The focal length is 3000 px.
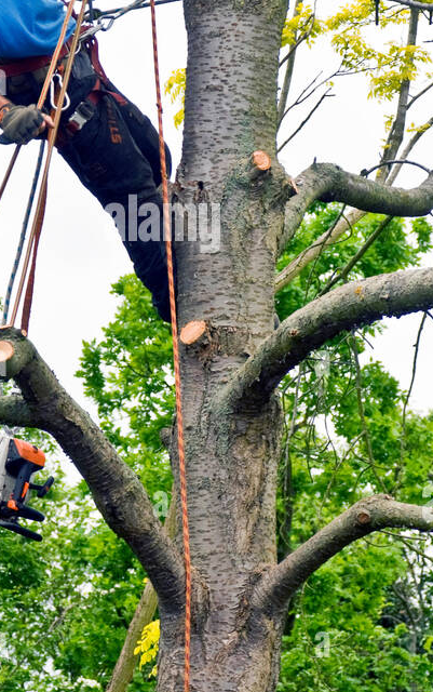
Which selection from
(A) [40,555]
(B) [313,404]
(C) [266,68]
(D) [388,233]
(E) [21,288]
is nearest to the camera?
(E) [21,288]

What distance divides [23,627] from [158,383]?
9.37 metres

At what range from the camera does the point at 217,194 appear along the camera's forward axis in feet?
27.7

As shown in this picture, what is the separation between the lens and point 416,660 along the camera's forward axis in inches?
1893

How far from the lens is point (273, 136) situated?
868 centimetres

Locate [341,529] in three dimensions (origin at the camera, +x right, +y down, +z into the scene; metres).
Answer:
(0.30, 0.44, 7.17)

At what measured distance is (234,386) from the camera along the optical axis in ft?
25.6

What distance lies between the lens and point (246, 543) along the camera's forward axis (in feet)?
25.5

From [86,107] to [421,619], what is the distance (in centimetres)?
4747

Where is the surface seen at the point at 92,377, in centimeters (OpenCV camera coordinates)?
(-159, 41, 3837)

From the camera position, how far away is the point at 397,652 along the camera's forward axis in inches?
1911

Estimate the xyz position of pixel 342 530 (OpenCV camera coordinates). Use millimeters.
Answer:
(301, 438, 7168)

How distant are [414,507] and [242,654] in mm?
664

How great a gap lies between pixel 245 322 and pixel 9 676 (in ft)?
102

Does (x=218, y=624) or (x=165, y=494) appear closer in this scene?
(x=218, y=624)

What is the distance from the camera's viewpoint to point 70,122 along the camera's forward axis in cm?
880

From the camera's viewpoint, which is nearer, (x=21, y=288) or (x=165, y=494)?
(x=21, y=288)

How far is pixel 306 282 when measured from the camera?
30671 mm

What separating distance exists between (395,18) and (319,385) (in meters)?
8.10

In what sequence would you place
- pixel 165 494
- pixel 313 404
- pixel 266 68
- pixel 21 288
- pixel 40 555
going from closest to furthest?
pixel 21 288 → pixel 266 68 → pixel 313 404 → pixel 165 494 → pixel 40 555

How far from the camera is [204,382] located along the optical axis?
810 centimetres

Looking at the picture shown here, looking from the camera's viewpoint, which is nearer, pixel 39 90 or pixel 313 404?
pixel 39 90

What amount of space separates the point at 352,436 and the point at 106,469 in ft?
70.3
